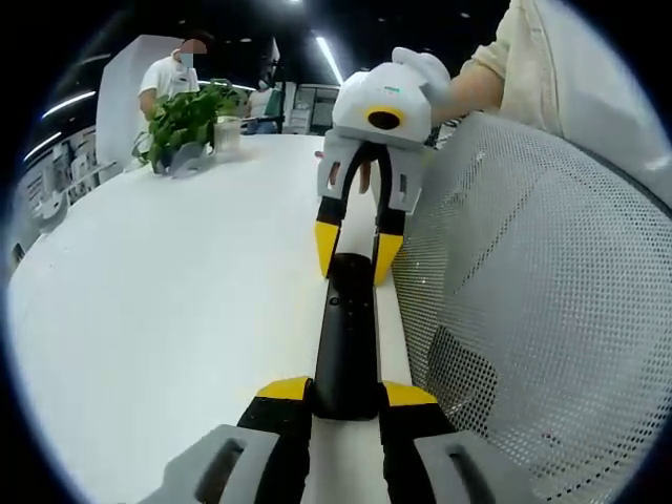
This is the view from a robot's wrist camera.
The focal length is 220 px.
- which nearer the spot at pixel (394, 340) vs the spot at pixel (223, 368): The spot at pixel (223, 368).
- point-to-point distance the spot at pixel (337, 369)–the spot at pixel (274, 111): 186.5 cm.
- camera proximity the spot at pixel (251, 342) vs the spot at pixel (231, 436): The spot at pixel (231, 436).
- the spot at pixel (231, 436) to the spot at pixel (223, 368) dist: 8.3 cm.
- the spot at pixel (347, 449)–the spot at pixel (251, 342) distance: 9.4 cm.
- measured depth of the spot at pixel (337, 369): 12.1 cm.
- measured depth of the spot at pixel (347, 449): 9.3 cm.
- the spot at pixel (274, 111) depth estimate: 133.0 cm.
